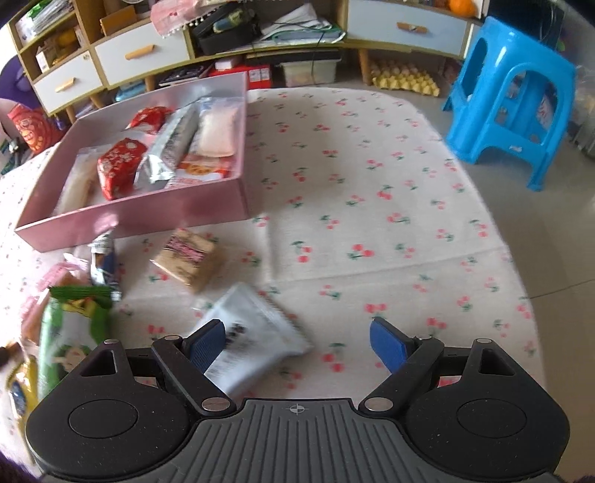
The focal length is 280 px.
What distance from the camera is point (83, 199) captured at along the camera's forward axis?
0.714 feet

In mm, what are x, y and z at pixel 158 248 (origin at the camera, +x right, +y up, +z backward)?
(-112, 6, -202)

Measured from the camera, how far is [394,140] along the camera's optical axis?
259mm

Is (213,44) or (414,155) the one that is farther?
(213,44)

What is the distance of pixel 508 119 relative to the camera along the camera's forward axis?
67.8 cm

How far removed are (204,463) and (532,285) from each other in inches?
29.73

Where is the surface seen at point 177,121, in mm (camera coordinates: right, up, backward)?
(-123, 137, -240)

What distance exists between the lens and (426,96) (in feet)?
2.91

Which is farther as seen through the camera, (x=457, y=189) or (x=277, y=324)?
(x=457, y=189)

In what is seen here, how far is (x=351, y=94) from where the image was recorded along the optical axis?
0.31 m

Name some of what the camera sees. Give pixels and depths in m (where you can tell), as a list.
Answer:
- biscuit pack (189,258): 0.173 m
- white pouch (253,338): 0.166 m
- pink box (141,218): 0.192 m
- blue plastic stool (513,97)

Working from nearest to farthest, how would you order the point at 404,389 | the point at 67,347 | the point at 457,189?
the point at 404,389, the point at 67,347, the point at 457,189

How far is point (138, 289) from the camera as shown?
184 millimetres

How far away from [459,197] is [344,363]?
6.90 inches

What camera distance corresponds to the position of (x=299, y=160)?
0.803 ft

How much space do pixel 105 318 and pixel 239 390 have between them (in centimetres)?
10.4

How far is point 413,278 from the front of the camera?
18.1 centimetres
